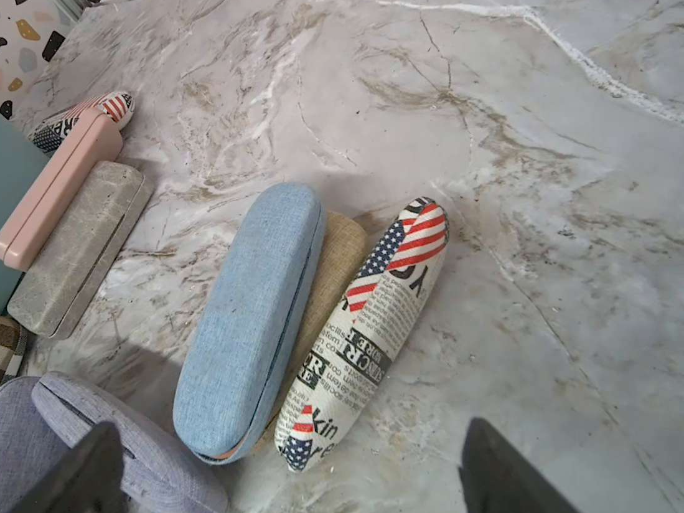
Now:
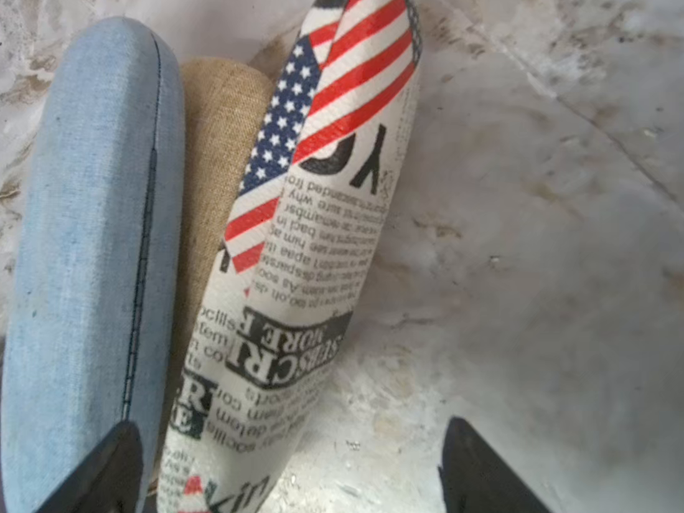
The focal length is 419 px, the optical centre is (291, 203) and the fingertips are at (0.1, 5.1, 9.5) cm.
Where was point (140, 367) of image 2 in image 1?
[282, 351]
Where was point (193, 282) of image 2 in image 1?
[306, 323]
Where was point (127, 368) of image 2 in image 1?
[276, 349]
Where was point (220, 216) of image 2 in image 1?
[329, 292]
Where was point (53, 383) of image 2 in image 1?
[243, 344]
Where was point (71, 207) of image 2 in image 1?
[270, 263]
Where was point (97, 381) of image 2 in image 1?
[265, 349]
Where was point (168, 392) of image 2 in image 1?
[290, 368]
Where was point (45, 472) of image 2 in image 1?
[226, 389]
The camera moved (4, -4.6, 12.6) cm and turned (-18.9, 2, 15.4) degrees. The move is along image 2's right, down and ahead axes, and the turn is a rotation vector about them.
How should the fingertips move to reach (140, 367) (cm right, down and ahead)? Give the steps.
Match in image 1: (282, 351)
Lens distortion: small
Without the rotation = (282, 351) rotated by (18.9, -2, -15.4) degrees = (288, 208)
Parallax in y = 208 - 367 = -159 px
Pixels from centre = 208 - 203 = 5 px
Depth = (focal length * move down - pixels from centre * move ahead) / parallax = (419 * (-4.6) - 5 * 12.6) / (-159) = (-1927.4 - 63) / (-159) = -1990.4 / (-159) = 12.5 cm
Right of the camera: about -4.5 cm
Down from the camera: about 4.5 cm
Offset = (right, down, depth) - fingertips = (-4.5, 4.5, 12.5) - (0.1, 5.1, 9.5) = (-4.6, -0.6, 3.0) cm
Between the fingers? no
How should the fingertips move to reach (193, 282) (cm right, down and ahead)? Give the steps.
Match in image 1: (306, 323)
Lens distortion: small
Without the rotation = (306, 323) rotated by (18.9, -2, -15.4) degrees = (303, 177)
Parallax in x = 303 - 193 = 110 px
Pixels from centre = 303 - 291 = 12 px
Depth = (focal length * move right - pixels from centre * move ahead) / parallax = (419 * 4 - 12 * 12.6) / 110 = (1676 - 151.2) / 110 = 1524.8 / 110 = 13.9 cm
Right of the camera: about -3.3 cm
Down from the camera: about 2.4 cm
Offset = (right, down, depth) - fingertips = (-3.3, 2.4, 13.9) - (0.1, 5.1, 9.5) = (-3.4, -2.7, 4.4) cm
Between the fingers? no
